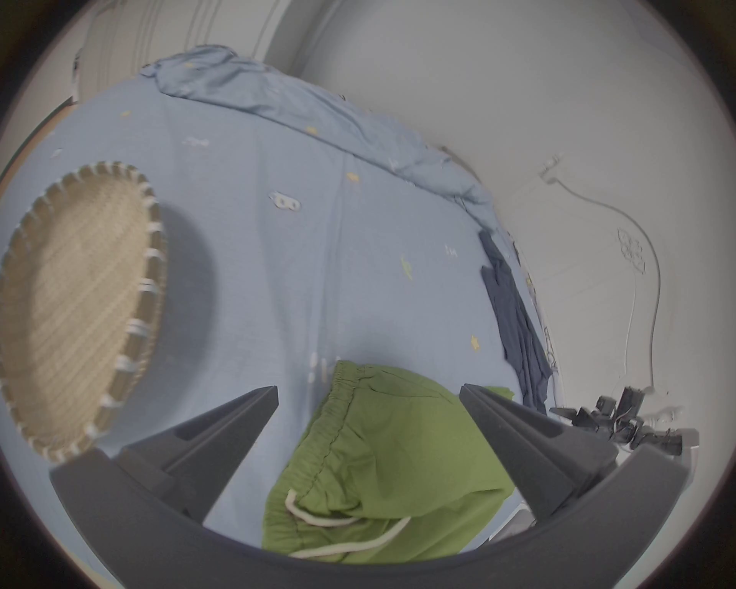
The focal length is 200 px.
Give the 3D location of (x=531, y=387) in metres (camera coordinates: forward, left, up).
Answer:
(0.443, -0.476, -0.274)

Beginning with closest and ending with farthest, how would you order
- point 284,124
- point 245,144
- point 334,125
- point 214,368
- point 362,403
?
point 214,368 < point 362,403 < point 245,144 < point 284,124 < point 334,125

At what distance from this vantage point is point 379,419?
201 millimetres

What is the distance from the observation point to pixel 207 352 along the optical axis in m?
0.15

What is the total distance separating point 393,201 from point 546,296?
0.90 m

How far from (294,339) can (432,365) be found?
21.1 cm

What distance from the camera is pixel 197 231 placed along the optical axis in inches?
7.34

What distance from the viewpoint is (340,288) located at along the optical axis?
26.5 cm

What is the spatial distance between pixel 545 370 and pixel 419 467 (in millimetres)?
720

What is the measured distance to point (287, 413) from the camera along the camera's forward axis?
0.17 metres

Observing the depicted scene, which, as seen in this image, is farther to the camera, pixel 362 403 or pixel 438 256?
pixel 438 256

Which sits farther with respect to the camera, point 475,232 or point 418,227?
point 475,232

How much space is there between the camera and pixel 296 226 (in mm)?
267

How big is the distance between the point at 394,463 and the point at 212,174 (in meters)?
0.45

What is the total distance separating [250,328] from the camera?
18.4 cm

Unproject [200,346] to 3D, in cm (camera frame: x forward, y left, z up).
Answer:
(15.0, 16.1, -5.0)

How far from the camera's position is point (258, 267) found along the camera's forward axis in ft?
0.71

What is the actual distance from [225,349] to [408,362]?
228 millimetres

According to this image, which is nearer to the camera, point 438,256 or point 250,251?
point 250,251

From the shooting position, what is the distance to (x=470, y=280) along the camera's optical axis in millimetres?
486

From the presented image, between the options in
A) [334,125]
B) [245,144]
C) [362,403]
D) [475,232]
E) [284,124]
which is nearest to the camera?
[362,403]

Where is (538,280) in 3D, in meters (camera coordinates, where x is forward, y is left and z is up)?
(0.818, -0.861, 0.070)

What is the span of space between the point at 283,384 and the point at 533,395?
0.64 meters
